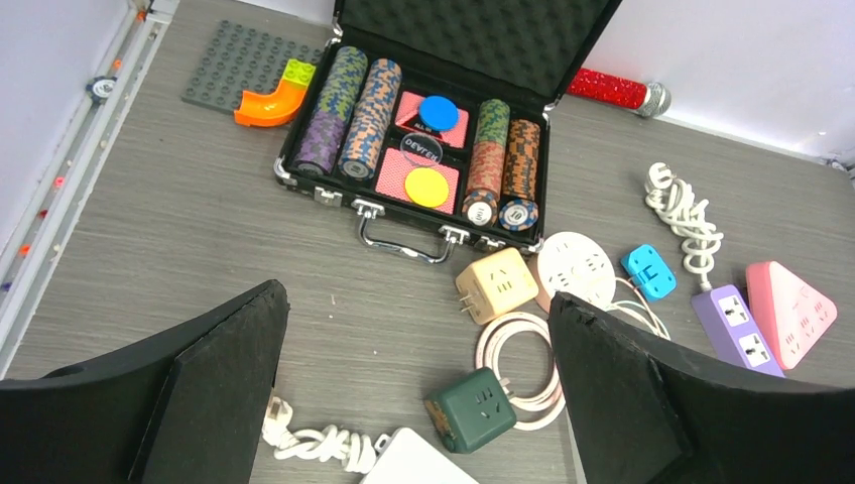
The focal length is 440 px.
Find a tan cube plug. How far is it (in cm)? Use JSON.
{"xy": [497, 286], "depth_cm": 42.8}
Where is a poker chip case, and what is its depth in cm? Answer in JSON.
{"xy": [491, 54], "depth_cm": 53.8}
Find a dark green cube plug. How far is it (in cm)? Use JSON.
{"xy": [470, 408], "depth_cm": 37.4}
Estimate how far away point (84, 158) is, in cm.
43.3
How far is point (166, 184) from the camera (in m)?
0.437
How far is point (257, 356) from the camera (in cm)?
11.9
